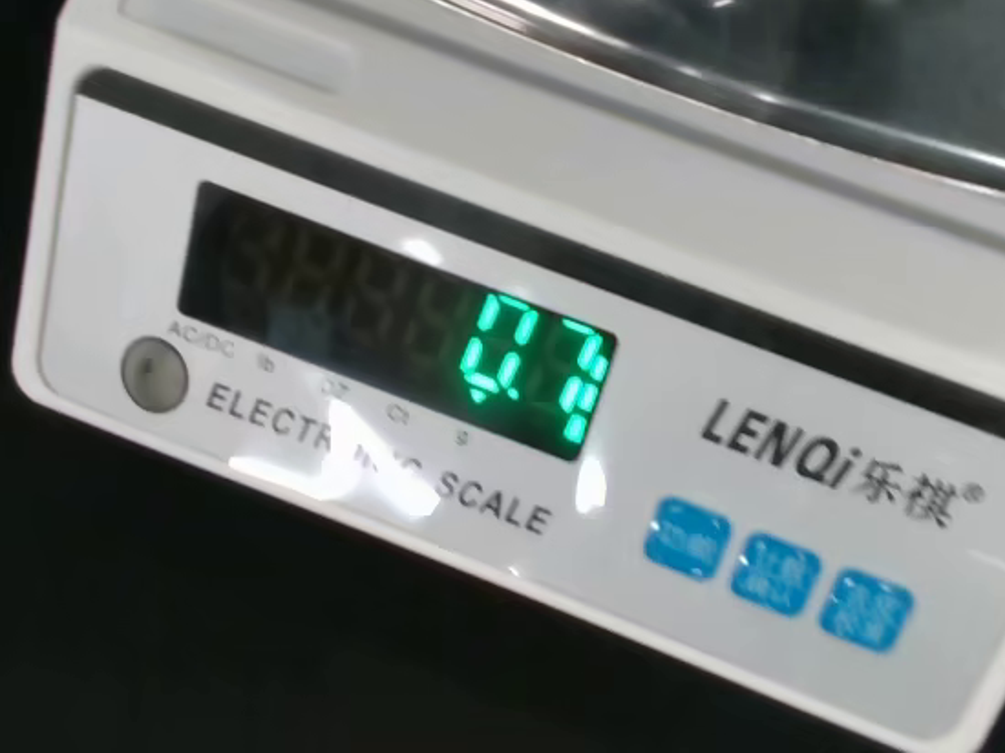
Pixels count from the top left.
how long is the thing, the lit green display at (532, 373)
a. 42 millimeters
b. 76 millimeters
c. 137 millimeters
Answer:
b
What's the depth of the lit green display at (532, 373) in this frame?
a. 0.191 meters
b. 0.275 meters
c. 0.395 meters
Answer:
a
